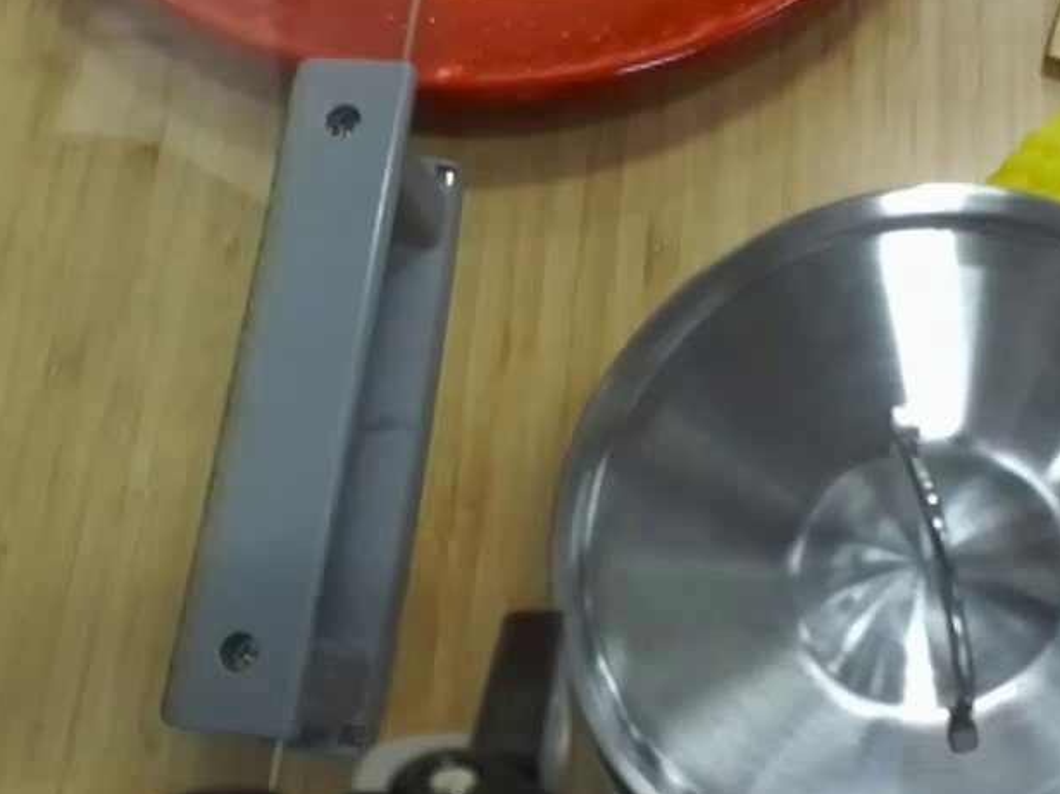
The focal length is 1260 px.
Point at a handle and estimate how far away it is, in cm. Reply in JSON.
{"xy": [909, 436], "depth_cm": 19.4}
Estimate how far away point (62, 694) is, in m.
0.278
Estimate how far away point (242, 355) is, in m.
0.228
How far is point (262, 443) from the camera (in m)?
0.222
